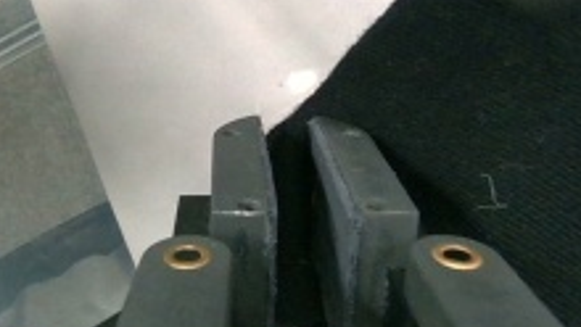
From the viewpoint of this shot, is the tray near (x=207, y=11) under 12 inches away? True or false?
True.

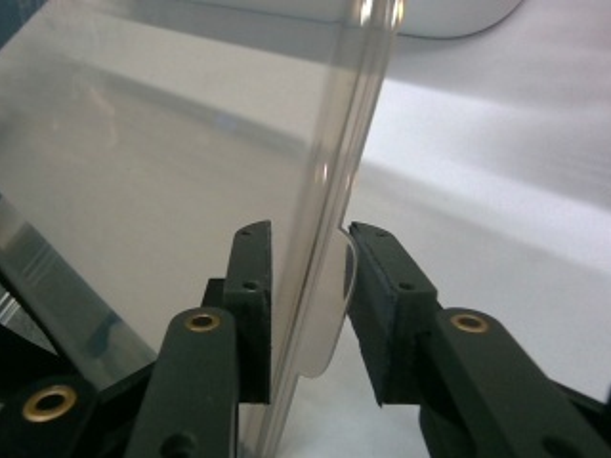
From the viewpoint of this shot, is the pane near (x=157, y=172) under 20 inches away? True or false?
True.

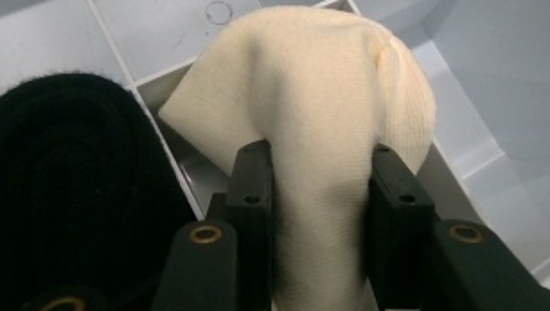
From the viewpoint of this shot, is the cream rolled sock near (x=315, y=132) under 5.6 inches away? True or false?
True.

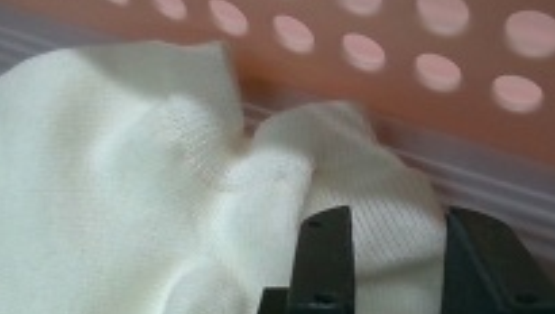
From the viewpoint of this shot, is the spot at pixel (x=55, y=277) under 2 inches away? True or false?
False.

